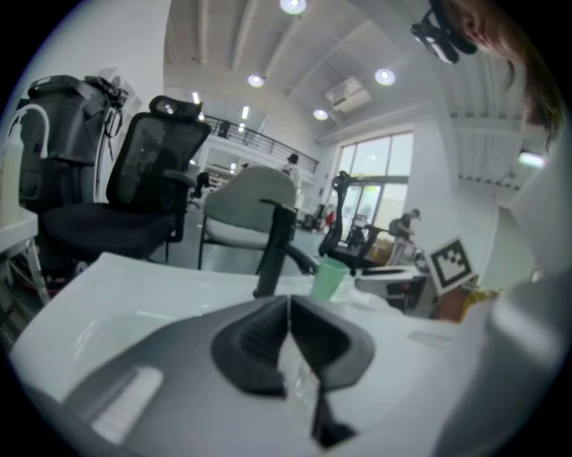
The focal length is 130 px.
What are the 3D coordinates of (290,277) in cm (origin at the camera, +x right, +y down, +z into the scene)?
(0.9, 13.1, 34.5)

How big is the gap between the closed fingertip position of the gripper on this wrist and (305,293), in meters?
0.213

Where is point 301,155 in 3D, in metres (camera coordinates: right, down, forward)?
(0.681, -3.494, 5.991)

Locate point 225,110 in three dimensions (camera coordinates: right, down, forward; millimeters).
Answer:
(-2560, -4910, 4221)

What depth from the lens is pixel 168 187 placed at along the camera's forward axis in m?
0.534

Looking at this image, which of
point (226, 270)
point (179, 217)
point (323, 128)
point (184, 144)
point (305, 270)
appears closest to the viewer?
point (305, 270)

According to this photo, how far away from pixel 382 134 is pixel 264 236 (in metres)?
5.815

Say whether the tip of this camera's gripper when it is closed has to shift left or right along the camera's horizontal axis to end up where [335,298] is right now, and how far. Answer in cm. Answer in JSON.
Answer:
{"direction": "right", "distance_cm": 11.3}

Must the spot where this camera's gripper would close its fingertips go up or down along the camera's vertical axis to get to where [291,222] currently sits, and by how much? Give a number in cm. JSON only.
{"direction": "up", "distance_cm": 6.3}

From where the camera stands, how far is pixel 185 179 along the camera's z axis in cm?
34.5

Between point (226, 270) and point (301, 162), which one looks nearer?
point (226, 270)

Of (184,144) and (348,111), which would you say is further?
(348,111)

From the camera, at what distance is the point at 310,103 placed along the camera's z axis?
178.58 inches

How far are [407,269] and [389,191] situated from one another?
4.738 m

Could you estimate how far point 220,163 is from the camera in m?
4.935

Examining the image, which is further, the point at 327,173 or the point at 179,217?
the point at 327,173

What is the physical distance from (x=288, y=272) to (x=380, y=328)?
4.524 ft

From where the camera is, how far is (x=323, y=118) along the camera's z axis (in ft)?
14.652

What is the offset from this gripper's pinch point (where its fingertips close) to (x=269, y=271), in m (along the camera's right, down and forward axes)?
(-0.040, 0.024, 0.121)

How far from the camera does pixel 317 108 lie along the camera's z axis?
15.381 ft

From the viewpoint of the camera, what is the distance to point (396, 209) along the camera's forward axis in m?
3.373

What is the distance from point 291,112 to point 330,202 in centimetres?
458.1

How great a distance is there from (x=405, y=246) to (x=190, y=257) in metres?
3.671

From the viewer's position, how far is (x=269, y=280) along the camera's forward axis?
0.768 ft

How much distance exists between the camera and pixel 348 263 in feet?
3.322

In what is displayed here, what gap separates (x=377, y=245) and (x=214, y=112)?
7.408 metres

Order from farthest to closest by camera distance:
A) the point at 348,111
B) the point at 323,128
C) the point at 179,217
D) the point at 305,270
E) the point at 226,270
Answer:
1. the point at 323,128
2. the point at 348,111
3. the point at 226,270
4. the point at 179,217
5. the point at 305,270
